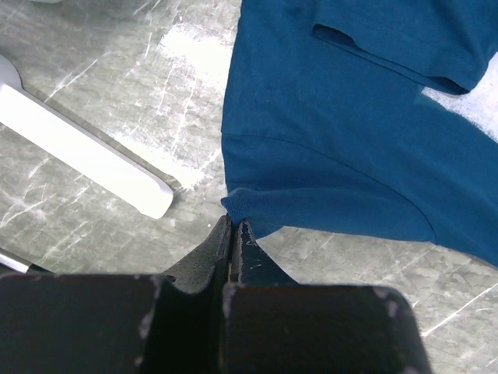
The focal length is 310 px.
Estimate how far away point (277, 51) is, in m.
0.256
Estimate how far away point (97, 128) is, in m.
0.270
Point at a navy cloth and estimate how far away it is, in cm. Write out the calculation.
Position in the image: (336, 144)
Endpoints: (222, 132), (483, 132)
Apparent span = 483 - 222 = 261 px
Actual span: about 23.4 cm
Distance from the camera = focal length * actual span / apparent span = 310 * 23.4 / 261 = 27.8 cm
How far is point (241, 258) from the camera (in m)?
0.094
